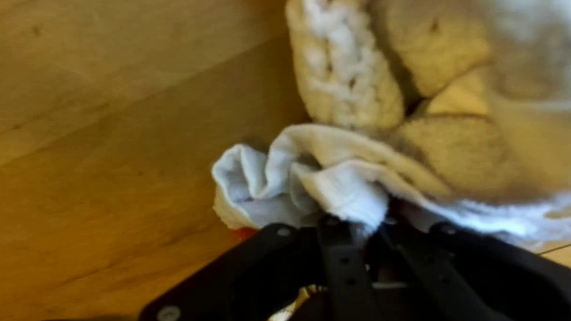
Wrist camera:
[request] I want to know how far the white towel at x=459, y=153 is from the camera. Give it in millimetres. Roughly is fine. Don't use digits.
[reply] one hundred sixteen millimetres
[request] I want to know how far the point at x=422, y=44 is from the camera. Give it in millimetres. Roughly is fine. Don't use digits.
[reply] one hundred nine millimetres
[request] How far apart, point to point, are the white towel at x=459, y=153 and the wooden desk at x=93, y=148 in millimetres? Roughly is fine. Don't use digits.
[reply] one hundred thirty-four millimetres
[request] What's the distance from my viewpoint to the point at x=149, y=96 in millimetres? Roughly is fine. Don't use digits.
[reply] one hundred twenty-two millimetres
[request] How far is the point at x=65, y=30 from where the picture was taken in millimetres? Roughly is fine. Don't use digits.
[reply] one hundred one millimetres
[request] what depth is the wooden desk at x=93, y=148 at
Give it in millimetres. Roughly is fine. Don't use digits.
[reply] one hundred thirty-five millimetres
